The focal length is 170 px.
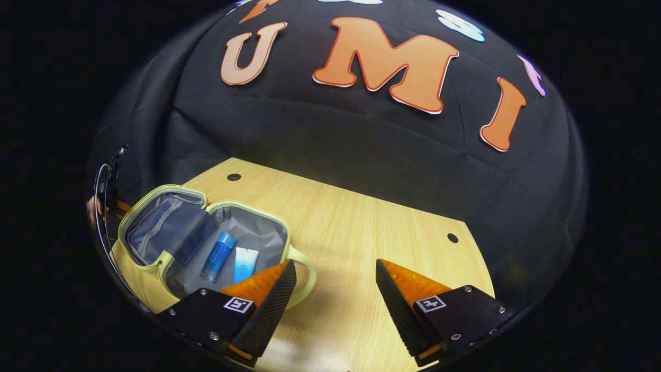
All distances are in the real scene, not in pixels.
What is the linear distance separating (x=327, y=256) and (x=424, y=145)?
424mm

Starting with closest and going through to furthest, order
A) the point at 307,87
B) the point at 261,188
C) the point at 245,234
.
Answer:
the point at 245,234 → the point at 307,87 → the point at 261,188

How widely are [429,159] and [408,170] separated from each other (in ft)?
0.261

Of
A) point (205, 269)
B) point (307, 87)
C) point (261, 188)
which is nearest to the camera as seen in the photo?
point (205, 269)

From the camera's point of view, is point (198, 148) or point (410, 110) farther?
point (198, 148)

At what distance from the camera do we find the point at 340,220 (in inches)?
18.80

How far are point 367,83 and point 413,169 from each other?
317mm

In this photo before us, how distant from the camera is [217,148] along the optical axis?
0.611m

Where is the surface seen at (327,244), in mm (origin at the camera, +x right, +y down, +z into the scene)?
(-7, 155, 392)

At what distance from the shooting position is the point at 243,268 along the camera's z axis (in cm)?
25.4

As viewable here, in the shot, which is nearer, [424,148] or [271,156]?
[424,148]

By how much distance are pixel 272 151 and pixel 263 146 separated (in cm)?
4.3

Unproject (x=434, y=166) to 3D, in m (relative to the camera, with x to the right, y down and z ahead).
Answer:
(0.318, -0.076, 0.467)

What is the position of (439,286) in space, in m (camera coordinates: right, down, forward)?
(0.074, 0.074, 0.081)

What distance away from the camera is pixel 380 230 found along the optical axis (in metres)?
0.470

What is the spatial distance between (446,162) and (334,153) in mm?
352

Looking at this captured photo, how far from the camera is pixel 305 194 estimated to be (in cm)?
55.4

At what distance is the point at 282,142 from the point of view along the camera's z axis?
21.97 inches

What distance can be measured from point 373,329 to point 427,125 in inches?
21.90

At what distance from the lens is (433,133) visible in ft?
1.333

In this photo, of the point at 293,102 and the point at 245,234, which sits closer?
the point at 245,234

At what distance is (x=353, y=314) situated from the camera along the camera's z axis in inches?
9.36

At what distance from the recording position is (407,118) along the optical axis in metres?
0.406
